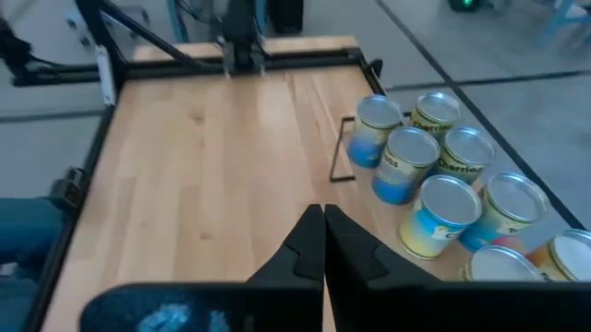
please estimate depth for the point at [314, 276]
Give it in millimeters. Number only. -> 57
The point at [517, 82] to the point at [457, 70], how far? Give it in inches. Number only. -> 17.3
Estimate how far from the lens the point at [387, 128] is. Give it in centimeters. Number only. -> 42.2
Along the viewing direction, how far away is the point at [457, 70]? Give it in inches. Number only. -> 91.9
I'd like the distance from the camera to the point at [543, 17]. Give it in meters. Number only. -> 2.923
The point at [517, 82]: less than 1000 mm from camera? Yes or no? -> no
